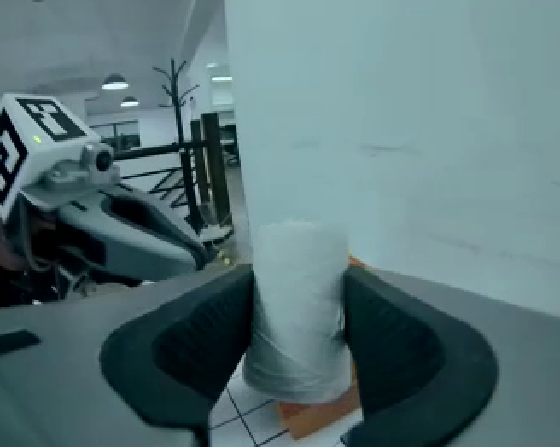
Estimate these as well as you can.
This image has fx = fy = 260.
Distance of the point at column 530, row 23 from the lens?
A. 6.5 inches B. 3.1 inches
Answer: A. 6.5 inches
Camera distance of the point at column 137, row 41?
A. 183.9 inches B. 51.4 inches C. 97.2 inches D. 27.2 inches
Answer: A. 183.9 inches
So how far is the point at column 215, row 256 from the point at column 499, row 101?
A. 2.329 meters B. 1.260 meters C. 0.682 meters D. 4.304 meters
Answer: A. 2.329 meters
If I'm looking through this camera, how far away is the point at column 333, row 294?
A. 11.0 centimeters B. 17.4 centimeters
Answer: A. 11.0 centimeters
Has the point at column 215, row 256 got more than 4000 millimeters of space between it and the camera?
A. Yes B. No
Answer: B. No
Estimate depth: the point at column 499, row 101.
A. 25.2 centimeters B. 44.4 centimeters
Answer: A. 25.2 centimeters
